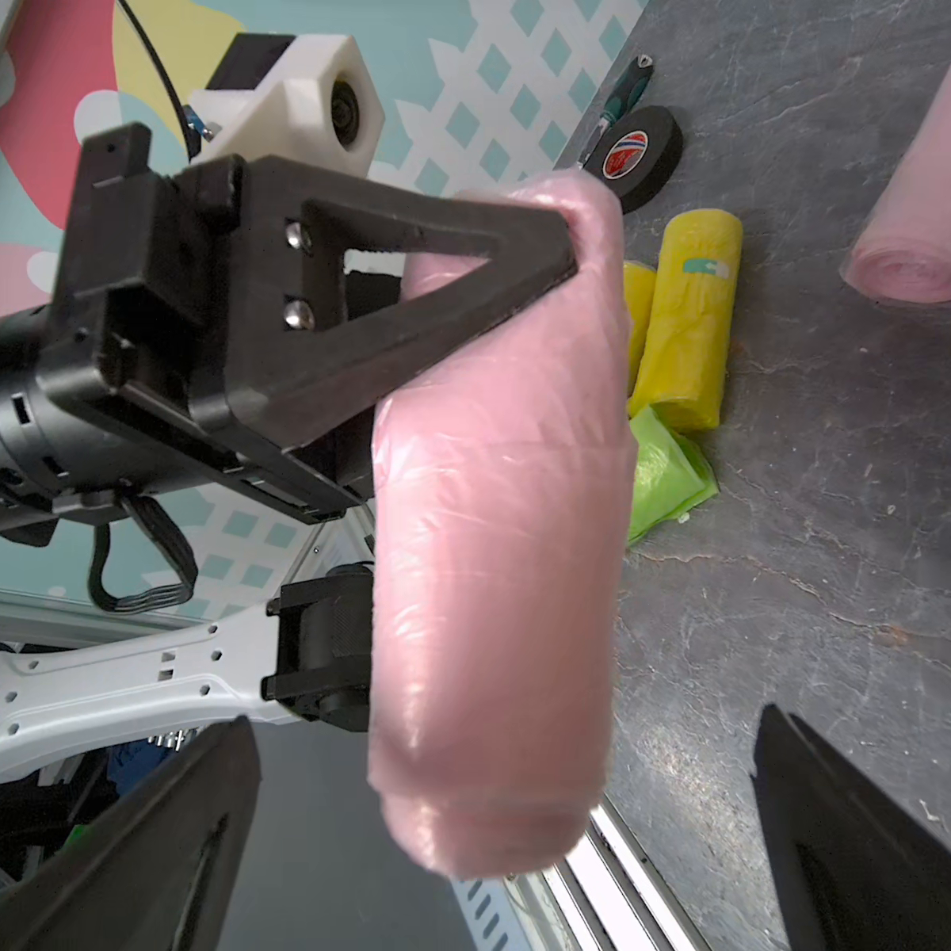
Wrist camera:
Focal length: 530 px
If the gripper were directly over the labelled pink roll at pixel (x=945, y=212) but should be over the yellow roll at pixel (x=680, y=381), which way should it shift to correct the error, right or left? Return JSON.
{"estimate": "left"}

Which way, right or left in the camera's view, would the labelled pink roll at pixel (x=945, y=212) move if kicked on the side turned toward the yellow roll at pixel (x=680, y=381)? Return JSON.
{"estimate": "right"}

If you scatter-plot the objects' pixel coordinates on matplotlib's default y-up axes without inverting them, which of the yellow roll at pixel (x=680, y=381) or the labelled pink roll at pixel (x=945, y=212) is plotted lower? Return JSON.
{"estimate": "the labelled pink roll"}

